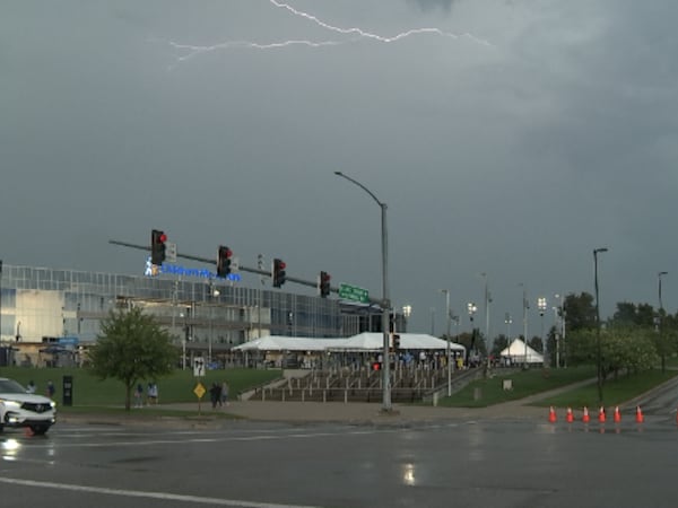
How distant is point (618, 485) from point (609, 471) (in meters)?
2.13

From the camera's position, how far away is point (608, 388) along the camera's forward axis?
202 ft

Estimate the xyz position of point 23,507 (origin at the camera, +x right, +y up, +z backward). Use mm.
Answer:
(-4015, -3227, -10720)

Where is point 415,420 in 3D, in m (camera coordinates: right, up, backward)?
(3.35, -7.34, -37.75)

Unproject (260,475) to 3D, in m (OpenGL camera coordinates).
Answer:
(-1.33, -3.75, -14.40)

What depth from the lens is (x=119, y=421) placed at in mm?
34091

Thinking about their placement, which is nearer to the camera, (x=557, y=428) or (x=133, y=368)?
(x=557, y=428)

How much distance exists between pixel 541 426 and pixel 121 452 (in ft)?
59.5

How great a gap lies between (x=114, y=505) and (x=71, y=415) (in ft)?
90.0

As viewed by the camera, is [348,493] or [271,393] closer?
[348,493]

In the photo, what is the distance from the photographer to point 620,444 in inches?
860

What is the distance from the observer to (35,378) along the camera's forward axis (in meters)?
67.5

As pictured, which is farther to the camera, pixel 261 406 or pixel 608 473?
pixel 261 406

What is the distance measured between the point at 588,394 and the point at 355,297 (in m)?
23.2

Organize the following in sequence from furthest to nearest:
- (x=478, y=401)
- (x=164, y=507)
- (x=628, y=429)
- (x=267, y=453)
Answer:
(x=478, y=401) > (x=628, y=429) > (x=267, y=453) > (x=164, y=507)

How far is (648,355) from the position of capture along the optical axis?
2475 inches

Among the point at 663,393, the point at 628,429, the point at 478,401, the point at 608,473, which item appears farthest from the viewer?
the point at 663,393

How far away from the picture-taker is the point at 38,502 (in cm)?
1108

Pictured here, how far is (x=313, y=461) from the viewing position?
56.3 feet

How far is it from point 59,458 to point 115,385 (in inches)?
1880

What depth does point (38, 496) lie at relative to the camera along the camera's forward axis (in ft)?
38.2

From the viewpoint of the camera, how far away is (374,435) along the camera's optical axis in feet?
86.6

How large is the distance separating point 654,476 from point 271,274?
2204cm
